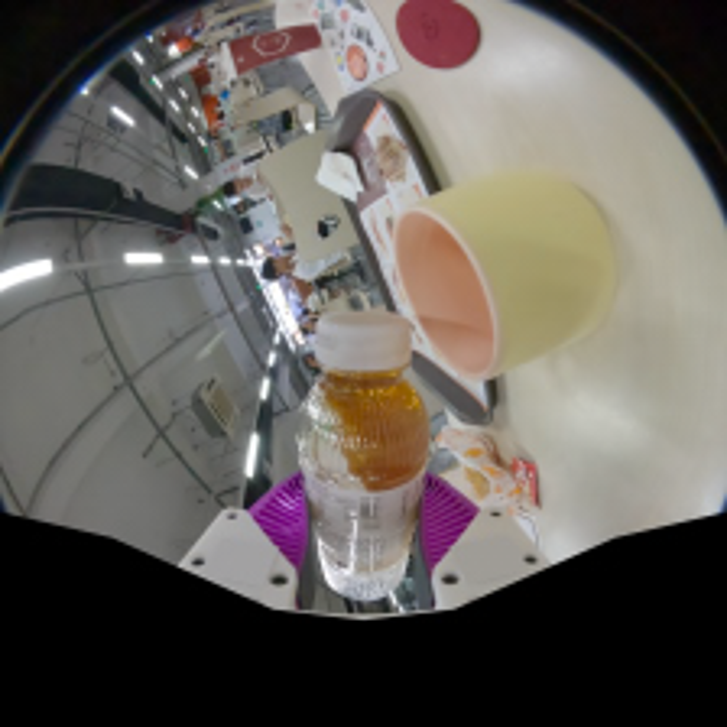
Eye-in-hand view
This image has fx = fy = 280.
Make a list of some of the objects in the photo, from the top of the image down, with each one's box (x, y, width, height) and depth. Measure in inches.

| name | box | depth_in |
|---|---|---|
| dark serving tray | [328, 91, 169, 334] | 17.9 |
| white crumpled napkin | [315, 153, 49, 48] | 14.0 |
| yellow cup | [393, 175, 224, 205] | 3.1 |
| crumpled food wrapper | [435, 425, 104, 88] | 12.3 |

